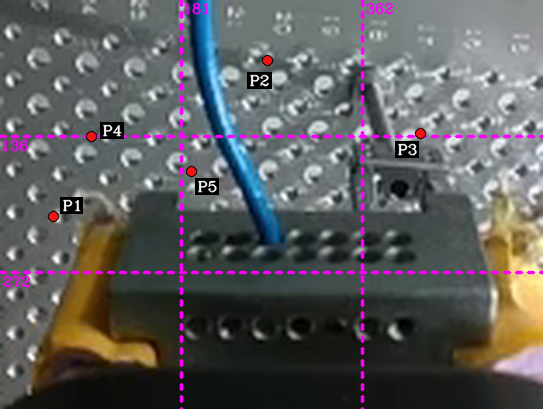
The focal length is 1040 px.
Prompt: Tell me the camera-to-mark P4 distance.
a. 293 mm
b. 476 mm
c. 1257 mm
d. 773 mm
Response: b

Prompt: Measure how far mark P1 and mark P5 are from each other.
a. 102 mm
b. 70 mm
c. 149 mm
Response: b

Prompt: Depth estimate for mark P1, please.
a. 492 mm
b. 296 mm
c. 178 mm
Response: a

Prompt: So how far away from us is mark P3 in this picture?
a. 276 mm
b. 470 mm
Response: b

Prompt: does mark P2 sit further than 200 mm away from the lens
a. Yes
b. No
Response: a

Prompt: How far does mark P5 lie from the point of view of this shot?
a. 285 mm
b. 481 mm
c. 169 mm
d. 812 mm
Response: b

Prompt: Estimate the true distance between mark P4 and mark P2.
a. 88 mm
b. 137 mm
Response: a

